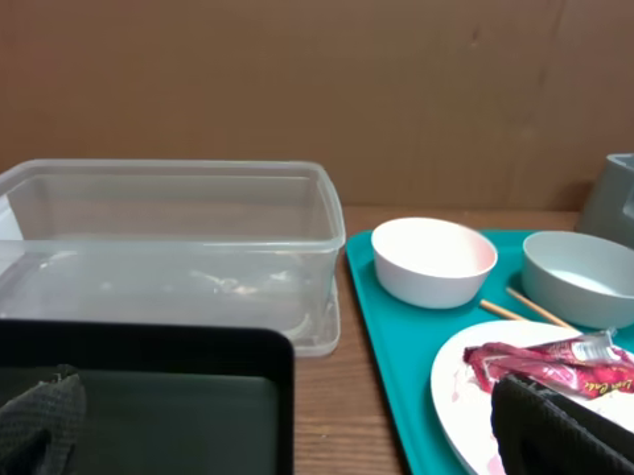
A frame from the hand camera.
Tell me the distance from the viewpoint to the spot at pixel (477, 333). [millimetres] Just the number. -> 353
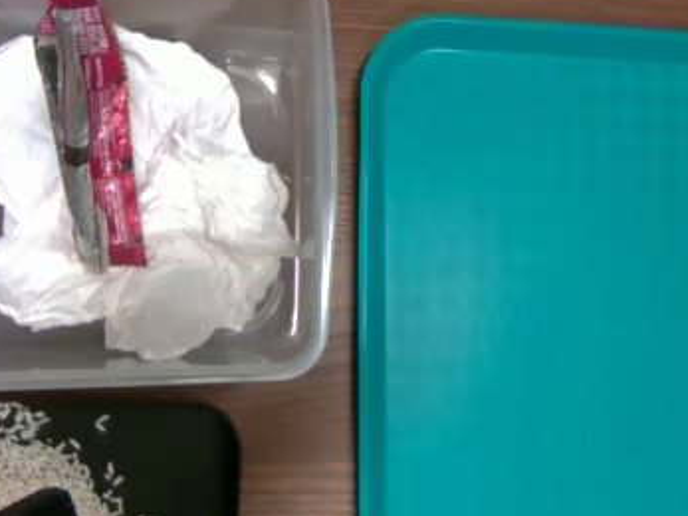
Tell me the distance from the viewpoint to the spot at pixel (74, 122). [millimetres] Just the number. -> 283
